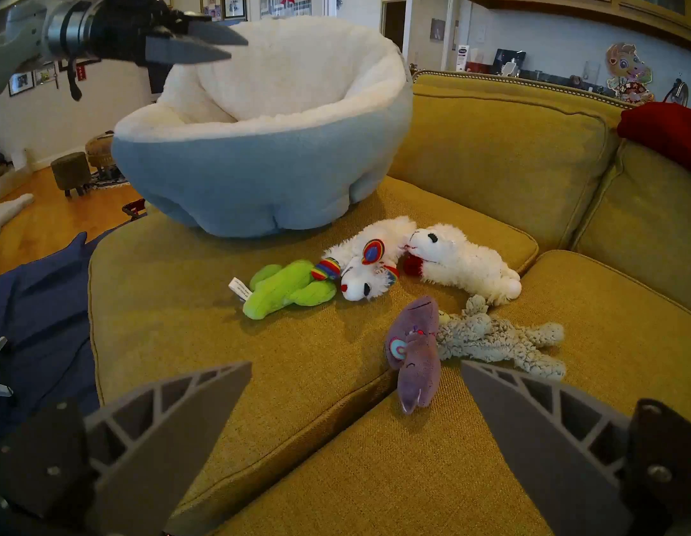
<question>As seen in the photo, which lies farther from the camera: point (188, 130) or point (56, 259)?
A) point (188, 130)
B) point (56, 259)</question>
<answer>B</answer>
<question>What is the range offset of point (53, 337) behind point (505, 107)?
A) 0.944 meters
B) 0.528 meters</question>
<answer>B</answer>
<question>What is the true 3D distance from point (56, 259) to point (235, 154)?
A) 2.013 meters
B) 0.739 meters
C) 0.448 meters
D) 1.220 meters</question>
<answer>A</answer>
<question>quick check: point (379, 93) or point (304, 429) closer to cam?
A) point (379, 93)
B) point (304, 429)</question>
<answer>B</answer>
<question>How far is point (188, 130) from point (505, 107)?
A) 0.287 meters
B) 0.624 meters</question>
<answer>B</answer>
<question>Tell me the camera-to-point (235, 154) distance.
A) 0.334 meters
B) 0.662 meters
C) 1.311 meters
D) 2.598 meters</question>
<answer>A</answer>
